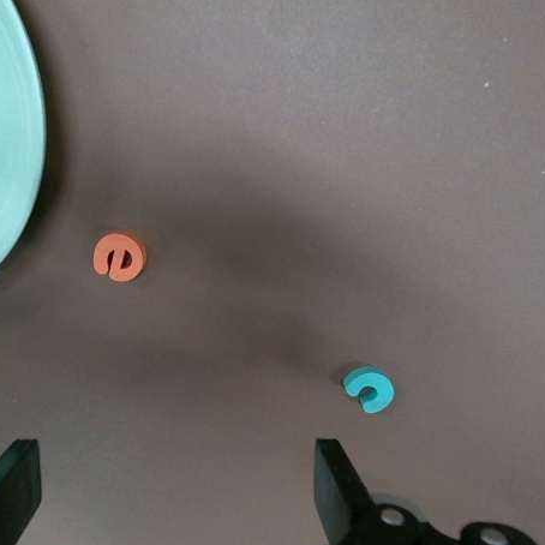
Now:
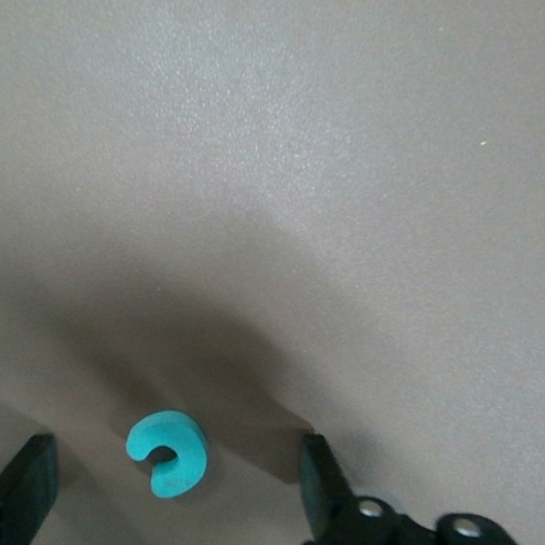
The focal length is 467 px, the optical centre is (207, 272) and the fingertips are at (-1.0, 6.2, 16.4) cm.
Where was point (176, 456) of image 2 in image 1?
[375, 390]
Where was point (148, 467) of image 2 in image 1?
[357, 398]
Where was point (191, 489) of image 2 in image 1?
[386, 407]
